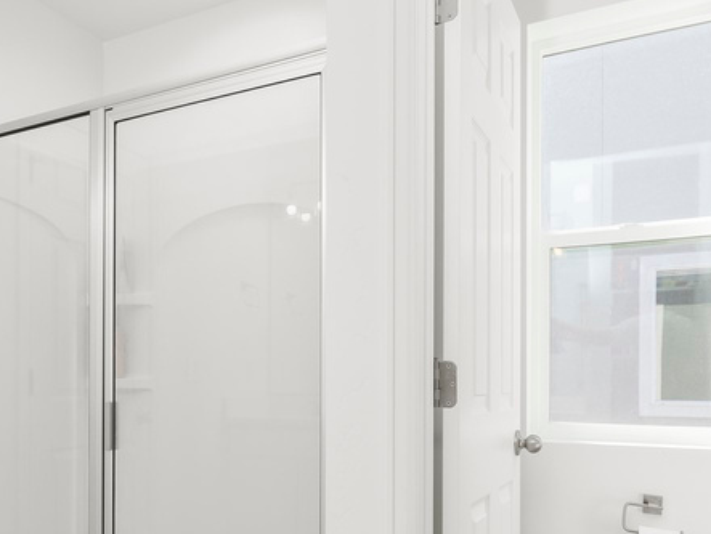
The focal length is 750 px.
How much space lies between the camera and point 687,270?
2249 millimetres

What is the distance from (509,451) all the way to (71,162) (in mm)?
1418

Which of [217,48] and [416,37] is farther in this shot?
[217,48]

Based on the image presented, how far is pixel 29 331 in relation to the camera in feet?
6.87

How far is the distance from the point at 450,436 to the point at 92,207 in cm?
118

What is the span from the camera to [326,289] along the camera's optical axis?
145 cm

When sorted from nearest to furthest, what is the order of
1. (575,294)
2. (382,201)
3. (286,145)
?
(382,201)
(286,145)
(575,294)

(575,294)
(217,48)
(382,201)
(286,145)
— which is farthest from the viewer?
(217,48)

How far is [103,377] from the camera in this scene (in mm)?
1944

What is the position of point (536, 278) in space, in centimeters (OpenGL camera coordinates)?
(52, -5, -238)

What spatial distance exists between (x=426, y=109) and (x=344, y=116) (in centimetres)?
15

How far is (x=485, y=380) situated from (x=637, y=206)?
0.95 meters

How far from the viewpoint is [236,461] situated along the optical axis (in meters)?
1.80

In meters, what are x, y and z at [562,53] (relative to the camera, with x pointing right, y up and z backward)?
(0.59, 0.62, -2.50)

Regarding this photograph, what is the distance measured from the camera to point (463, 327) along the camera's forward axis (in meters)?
1.49

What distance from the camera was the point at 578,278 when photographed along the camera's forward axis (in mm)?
2374

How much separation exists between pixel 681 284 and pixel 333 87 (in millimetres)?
1272

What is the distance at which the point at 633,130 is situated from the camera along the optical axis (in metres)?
2.39

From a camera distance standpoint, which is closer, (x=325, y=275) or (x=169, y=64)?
(x=325, y=275)

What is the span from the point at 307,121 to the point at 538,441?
966 mm

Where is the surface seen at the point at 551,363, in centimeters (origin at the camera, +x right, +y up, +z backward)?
(57, -30, -237)

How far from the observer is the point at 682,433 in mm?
2178

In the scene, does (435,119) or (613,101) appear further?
(613,101)
